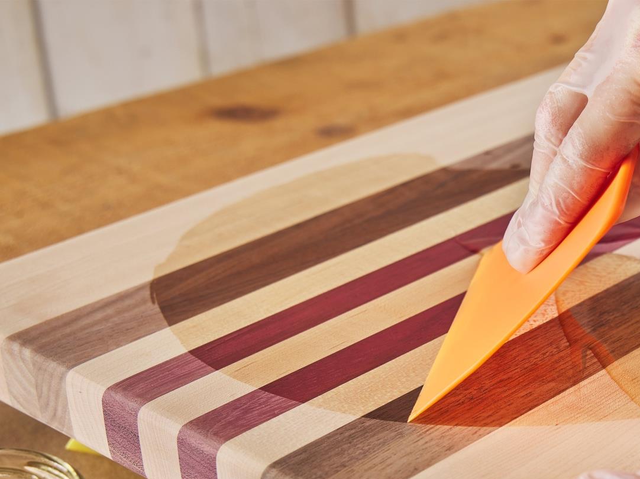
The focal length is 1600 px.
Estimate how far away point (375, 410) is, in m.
0.506
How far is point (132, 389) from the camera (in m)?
0.519
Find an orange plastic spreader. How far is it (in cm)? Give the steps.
Position in the image: (514, 293)
Opposite edges: (409, 420), (637, 147)
Size in the image = sqrt((637 - 409)**2 + (420 - 147)**2) = 356 px
True size ~ 11.5 cm
Distance from the camera = focal length * true size / size in the image = 1600 * 11.5 / 356 = 51.7 cm
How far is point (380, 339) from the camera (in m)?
0.548
